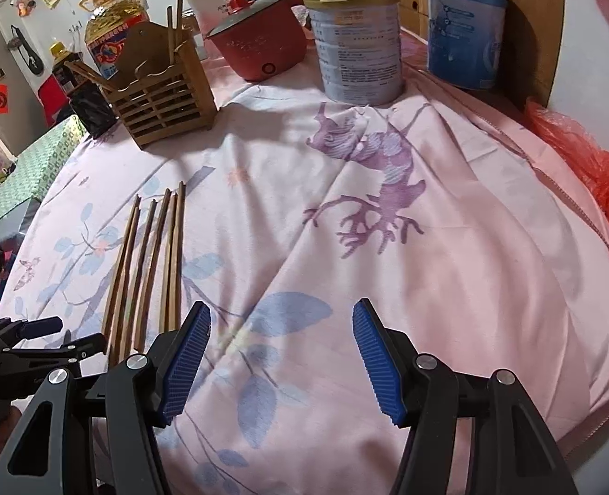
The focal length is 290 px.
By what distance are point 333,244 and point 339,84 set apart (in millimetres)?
248

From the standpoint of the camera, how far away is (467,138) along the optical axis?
270 mm

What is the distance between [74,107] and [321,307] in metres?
0.676

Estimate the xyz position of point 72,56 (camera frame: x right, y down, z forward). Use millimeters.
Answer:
(-493, -410, 353)

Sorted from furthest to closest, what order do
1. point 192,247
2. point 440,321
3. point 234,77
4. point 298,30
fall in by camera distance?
point 234,77 → point 298,30 → point 192,247 → point 440,321

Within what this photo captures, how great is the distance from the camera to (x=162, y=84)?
0.321m

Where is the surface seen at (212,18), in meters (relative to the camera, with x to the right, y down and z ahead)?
(-0.186, -0.489, 0.442)

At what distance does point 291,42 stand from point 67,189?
0.505m

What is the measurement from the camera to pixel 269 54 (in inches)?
15.80

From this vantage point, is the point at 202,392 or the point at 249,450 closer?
the point at 249,450

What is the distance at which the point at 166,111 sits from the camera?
36.2 cm

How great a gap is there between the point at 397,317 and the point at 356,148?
0.659 ft

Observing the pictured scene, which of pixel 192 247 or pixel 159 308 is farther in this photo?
pixel 192 247

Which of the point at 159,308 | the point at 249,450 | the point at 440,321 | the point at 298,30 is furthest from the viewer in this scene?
the point at 298,30

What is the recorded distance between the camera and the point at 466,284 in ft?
0.615

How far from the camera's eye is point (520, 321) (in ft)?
0.506

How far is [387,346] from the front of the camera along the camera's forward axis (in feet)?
0.290

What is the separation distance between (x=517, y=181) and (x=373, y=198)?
163 mm

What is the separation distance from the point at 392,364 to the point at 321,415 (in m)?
0.115

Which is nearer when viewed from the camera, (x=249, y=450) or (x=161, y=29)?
(x=249, y=450)

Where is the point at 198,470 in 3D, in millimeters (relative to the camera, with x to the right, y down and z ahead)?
(-70, 159, 145)

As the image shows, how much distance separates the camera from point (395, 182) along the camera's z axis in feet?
0.872

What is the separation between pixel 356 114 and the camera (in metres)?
0.349
